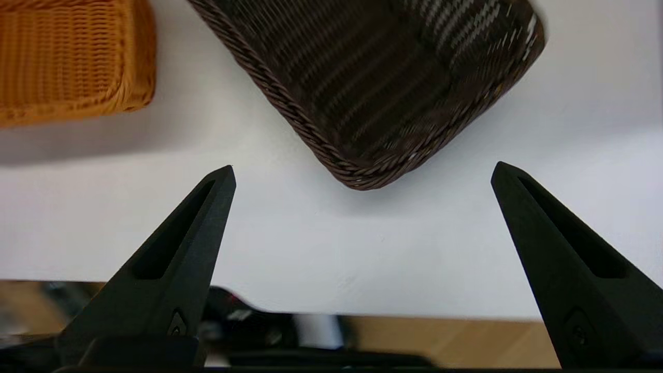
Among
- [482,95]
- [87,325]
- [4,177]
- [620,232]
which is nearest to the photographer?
[87,325]

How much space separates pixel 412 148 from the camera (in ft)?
0.83

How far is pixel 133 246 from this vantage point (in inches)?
14.04

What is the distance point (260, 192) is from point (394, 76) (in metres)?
0.18

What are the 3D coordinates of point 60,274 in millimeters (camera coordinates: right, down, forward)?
(-296, 93, 361)

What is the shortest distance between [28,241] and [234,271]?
0.781 feet

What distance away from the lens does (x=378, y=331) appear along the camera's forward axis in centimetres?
32.7

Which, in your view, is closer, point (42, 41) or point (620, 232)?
point (620, 232)

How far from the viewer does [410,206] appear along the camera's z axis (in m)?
0.34

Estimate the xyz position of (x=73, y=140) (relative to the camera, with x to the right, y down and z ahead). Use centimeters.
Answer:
(-29.1, -5.4, 37.3)

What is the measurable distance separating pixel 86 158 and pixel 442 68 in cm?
39.7

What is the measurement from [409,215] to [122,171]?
12.30 inches

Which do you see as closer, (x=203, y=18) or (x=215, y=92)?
(x=203, y=18)

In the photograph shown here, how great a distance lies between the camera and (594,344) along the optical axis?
74mm

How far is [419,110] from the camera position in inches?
13.14

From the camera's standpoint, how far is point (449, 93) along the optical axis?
1.074 feet

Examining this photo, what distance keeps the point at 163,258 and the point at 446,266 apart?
29.3 centimetres

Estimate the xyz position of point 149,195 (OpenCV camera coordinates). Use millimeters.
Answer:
(-197, 7, 360)

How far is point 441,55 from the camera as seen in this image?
336 mm

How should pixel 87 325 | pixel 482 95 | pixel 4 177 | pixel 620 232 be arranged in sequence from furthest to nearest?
pixel 4 177, pixel 620 232, pixel 482 95, pixel 87 325

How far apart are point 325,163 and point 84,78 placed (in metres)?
0.31

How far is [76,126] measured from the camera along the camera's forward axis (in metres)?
0.37

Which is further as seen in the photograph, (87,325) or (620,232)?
(620,232)
